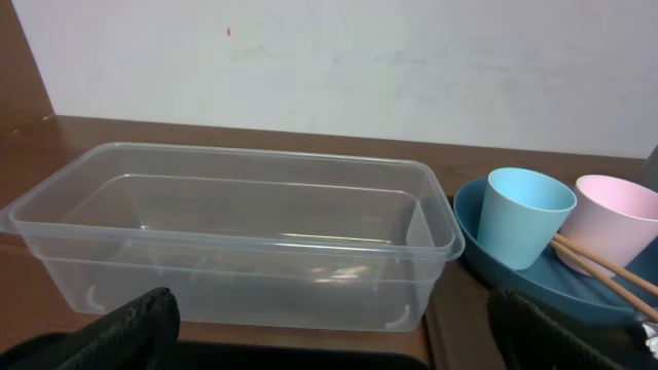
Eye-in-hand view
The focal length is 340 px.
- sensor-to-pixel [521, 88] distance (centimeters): 55.5
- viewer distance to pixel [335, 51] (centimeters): 54.4
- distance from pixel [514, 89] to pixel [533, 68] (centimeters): 4.1
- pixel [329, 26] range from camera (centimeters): 52.4
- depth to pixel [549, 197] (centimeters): 32.0
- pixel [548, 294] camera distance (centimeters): 25.7
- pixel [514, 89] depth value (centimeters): 55.7
